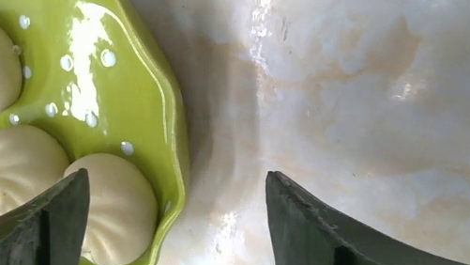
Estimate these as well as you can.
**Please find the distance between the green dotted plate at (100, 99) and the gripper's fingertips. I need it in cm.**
About 8.9 centimetres.

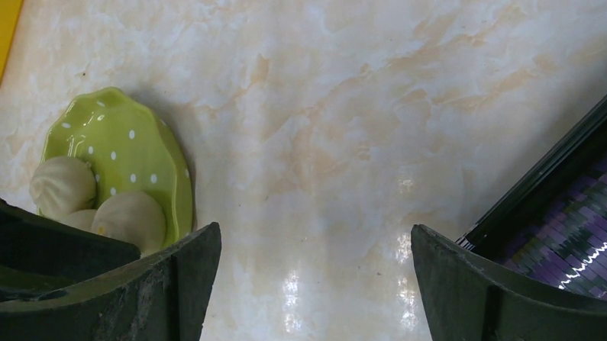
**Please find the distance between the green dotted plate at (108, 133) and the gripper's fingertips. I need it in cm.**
About 24.7 centimetres.

